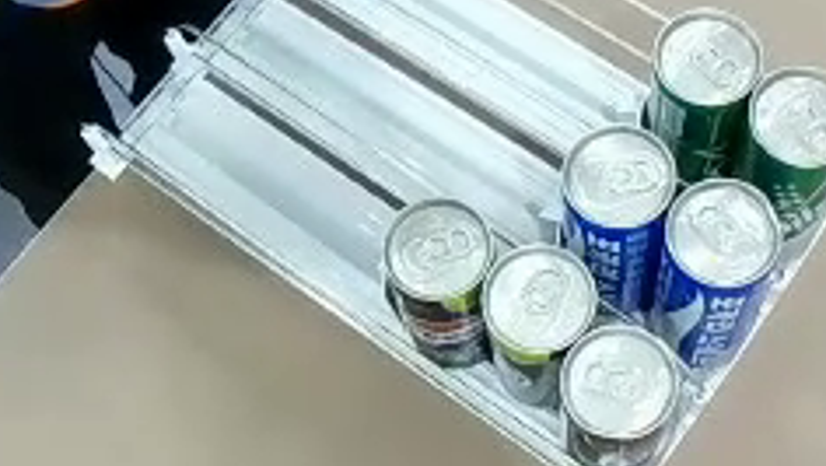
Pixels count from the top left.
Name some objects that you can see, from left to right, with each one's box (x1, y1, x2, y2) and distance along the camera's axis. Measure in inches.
1. silver can: [385, 200, 494, 368]; 22.6 in
2. silver can: [483, 245, 598, 406]; 21.9 in
3. blue and white can: [564, 126, 676, 319]; 21.8 in
4. blue and white can: [654, 179, 780, 371]; 21.0 in

